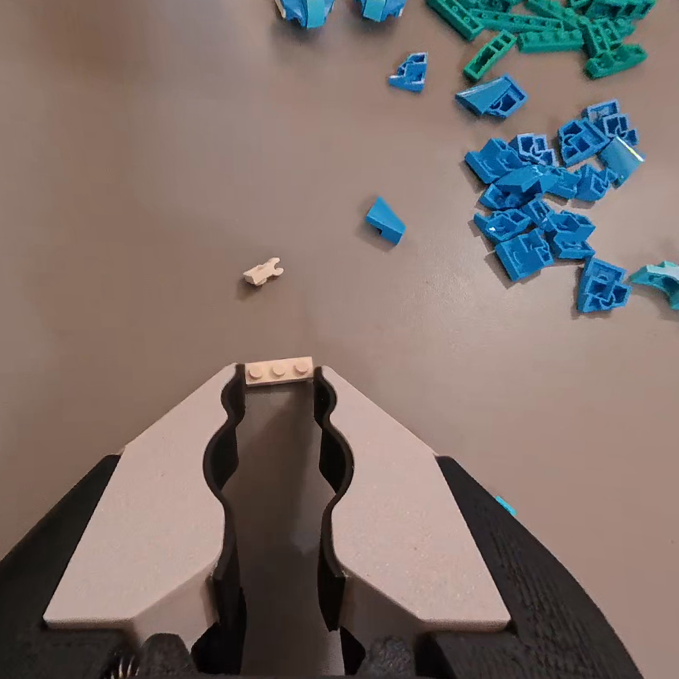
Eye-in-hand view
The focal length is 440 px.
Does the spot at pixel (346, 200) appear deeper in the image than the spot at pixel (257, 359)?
yes
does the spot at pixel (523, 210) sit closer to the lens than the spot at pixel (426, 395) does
no
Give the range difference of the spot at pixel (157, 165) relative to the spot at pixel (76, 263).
24 mm
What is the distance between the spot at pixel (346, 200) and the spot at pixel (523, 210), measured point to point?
73 mm
